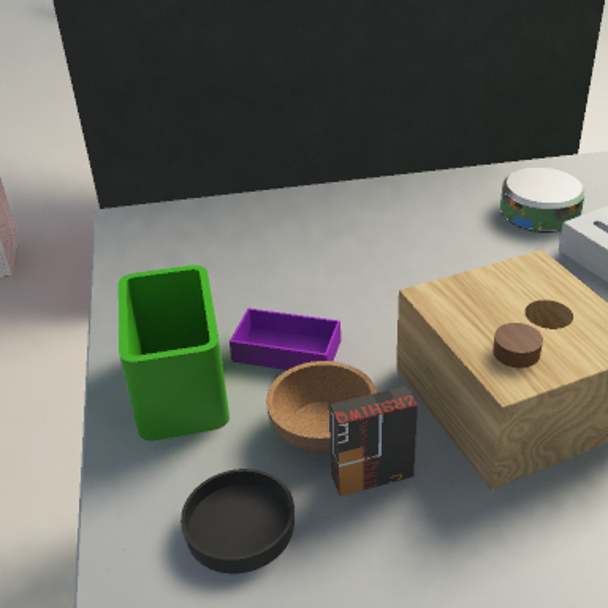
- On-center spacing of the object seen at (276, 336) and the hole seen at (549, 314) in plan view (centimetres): 21
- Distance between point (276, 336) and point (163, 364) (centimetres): 15
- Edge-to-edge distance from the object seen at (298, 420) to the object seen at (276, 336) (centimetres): 2
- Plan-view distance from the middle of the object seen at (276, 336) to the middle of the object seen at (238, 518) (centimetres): 18
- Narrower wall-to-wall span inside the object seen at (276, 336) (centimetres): 4
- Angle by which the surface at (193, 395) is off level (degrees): 90
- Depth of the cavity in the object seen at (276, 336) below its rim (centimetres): 2
